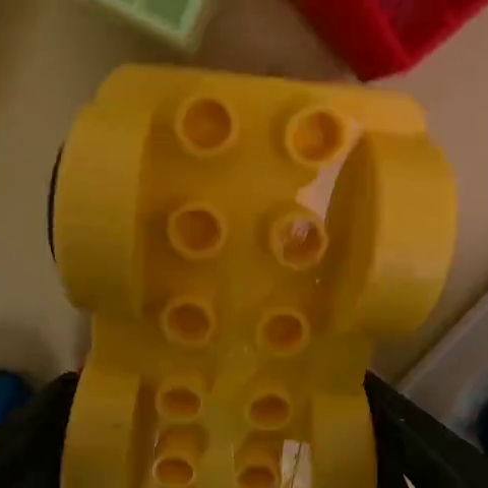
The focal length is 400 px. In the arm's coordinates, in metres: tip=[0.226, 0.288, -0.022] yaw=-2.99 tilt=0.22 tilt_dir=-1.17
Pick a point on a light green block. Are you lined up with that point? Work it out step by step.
Light green block: pixel (167, 16)
Where the gripper would land: (213, 391)
Offset right in the image ≈ -0.005 m
Offset up in the image ≈ 0.075 m
Image right, in the arm's axes = (cos(yaw), sin(yaw)) = (cos(-2.99), sin(-2.99)) = (-0.989, -0.151)
Image up, in the arm's axes = (-sin(yaw), cos(yaw)) = (0.151, -0.989)
Move = offset right × image right + offset up × image up = -0.005 × (-0.989, -0.151) + 0.075 × (0.151, -0.989) = (0.016, -0.073) m
Target = tip + move = (0.226, 0.288) + (0.016, -0.073) = (0.242, 0.215) m
Distance to move = √(0.016² + (-0.073)²) = 0.075 m
Lined up (within 0.02 m)? 0.075 ≥ 0.02, so no
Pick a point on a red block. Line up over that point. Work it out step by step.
Red block: pixel (376, 36)
Where the gripper would land: (213, 391)
Offset right in the image ≈ 0.025 m
Offset up in the image ≈ 0.073 m
Image right, in the arm's axes = (cos(yaw), sin(yaw)) = (cos(-2.99), sin(-2.99)) = (-0.989, -0.151)
Image up, in the arm's axes = (-sin(yaw), cos(yaw)) = (0.151, -0.989)
Move = offset right × image right + offset up × image up = 0.025 × (-0.989, -0.151) + 0.073 × (0.151, -0.989) = (-0.014, -0.076) m
Target = tip + move = (0.226, 0.288) + (-0.014, -0.076) = (0.212, 0.212) m
Distance to move = √((-0.014)² + (-0.076)²) = 0.077 m
Lined up before the move (within 0.02 m)? 0.077 ≥ 0.02, so no
